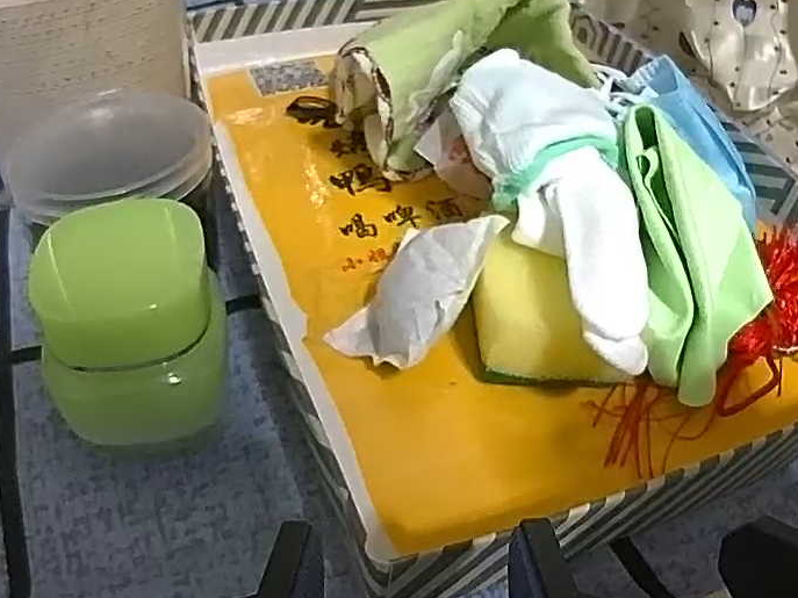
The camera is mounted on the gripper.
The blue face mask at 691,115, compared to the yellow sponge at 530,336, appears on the right side in the image.
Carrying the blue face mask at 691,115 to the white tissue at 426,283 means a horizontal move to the left in the frame.
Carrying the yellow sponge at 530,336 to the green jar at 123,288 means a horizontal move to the left in the frame.
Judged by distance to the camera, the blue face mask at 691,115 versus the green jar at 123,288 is farther.
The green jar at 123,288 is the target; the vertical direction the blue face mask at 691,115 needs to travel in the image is down.
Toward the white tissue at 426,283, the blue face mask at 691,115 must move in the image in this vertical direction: down.
